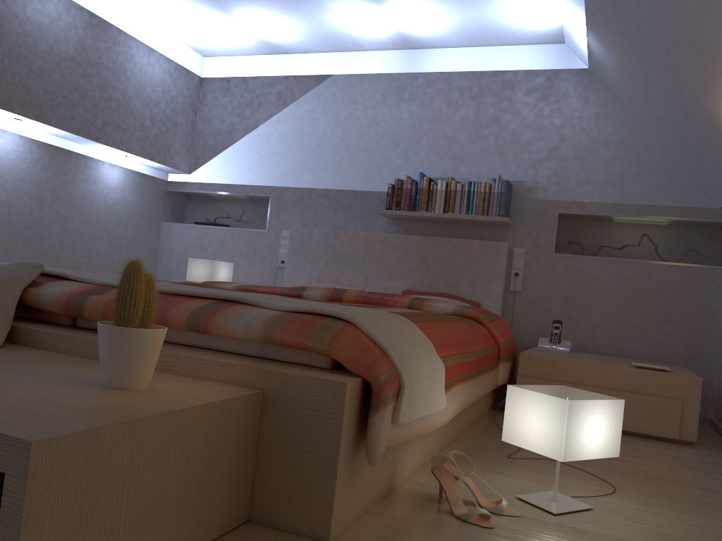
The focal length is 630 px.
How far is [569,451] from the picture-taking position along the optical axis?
5.60 ft

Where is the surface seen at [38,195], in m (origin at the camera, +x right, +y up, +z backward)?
(-2.15, 0.50, -4.17)

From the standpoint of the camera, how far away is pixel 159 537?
116cm

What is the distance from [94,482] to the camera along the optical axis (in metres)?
0.99

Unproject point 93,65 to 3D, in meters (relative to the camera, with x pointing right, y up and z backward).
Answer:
(-1.81, 1.39, -4.22)

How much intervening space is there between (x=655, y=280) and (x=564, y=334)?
25.6 inches

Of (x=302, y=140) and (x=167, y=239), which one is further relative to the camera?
(x=167, y=239)

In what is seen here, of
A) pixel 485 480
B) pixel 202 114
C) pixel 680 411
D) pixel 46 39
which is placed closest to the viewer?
pixel 485 480

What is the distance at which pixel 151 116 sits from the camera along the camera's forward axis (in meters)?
4.79

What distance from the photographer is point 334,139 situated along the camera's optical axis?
4.82m

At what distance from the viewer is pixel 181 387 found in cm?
140

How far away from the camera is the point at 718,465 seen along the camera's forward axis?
2.63 metres

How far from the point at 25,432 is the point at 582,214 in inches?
150

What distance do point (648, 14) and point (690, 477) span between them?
6.29 feet

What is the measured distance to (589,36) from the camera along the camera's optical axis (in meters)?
3.64

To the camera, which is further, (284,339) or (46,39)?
(46,39)

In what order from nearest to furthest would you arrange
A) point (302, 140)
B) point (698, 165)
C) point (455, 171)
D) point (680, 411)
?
point (680, 411), point (698, 165), point (455, 171), point (302, 140)

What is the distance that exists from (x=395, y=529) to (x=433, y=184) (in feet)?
10.1

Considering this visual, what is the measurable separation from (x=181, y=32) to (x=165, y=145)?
873mm

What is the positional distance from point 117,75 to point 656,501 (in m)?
4.18

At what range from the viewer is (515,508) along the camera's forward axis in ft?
5.80

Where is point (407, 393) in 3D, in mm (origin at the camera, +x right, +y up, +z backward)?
(120, -314, -1597)
